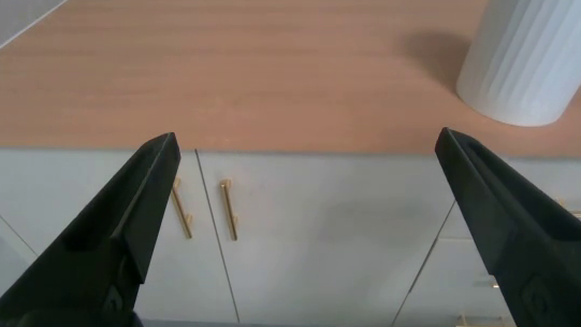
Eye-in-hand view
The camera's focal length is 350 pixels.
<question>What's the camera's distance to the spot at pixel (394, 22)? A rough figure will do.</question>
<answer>748 millimeters</answer>
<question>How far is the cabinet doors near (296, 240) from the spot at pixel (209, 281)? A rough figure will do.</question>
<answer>271 millimeters</answer>
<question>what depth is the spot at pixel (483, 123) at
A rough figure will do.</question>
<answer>491 millimeters</answer>
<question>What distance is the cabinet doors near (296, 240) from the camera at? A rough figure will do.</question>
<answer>644 millimeters</answer>
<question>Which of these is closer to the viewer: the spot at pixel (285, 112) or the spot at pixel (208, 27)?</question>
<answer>the spot at pixel (285, 112)</answer>
